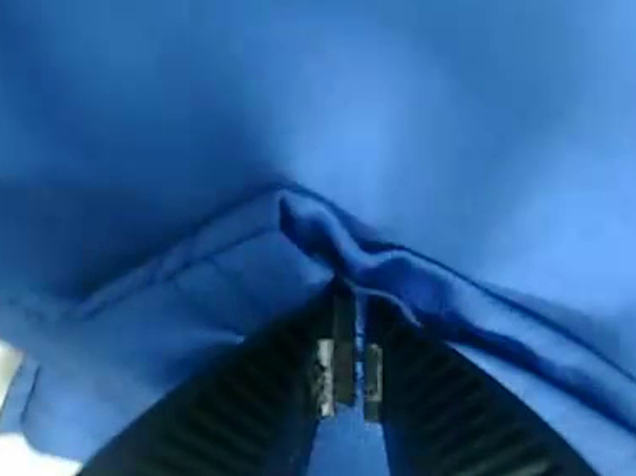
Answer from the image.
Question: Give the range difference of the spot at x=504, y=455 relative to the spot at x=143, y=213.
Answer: approximately -4.9 cm

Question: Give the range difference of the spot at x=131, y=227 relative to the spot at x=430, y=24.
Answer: approximately 2.3 cm

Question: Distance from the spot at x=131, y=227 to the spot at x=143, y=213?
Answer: approximately 0.4 cm

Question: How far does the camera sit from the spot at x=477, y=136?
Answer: approximately 12.9 cm

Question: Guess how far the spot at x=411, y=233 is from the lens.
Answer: approximately 13.8 cm

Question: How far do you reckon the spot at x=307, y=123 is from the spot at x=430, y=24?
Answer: approximately 2.7 cm

